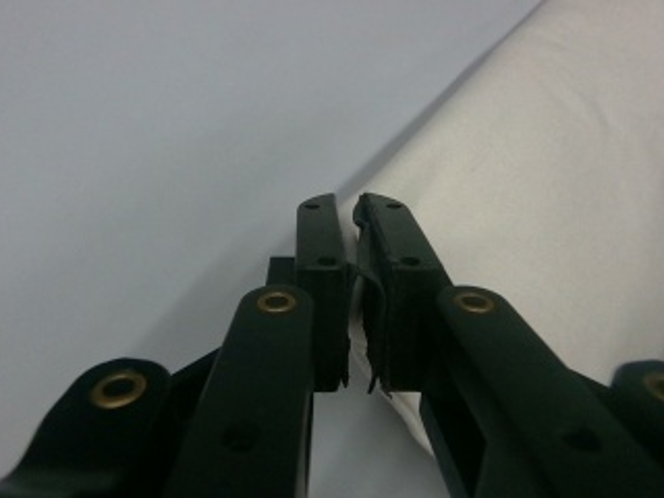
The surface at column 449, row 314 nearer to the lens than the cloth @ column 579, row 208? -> Yes
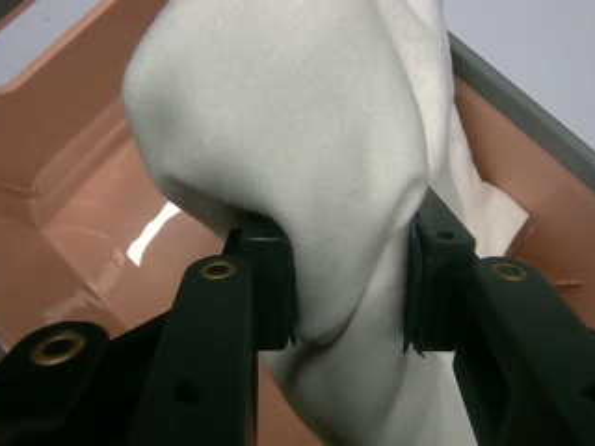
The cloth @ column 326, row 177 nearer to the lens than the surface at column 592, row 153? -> Yes
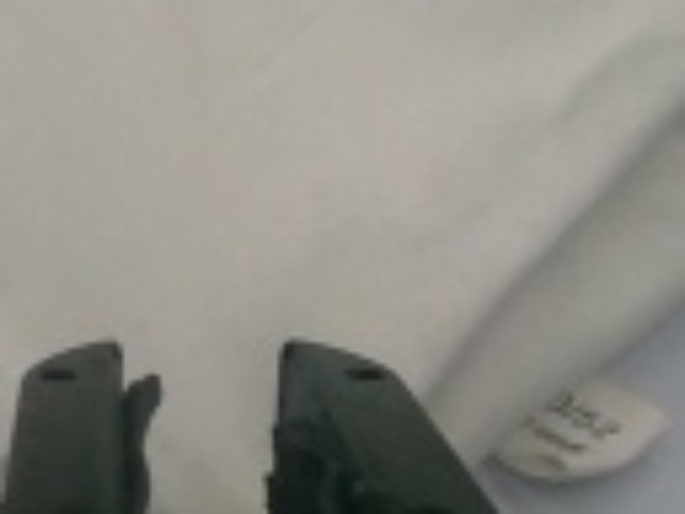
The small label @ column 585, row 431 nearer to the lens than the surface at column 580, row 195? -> No
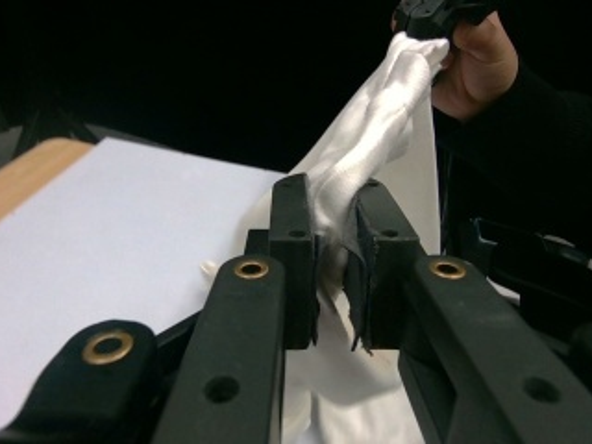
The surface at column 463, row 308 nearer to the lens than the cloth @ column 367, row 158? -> Yes
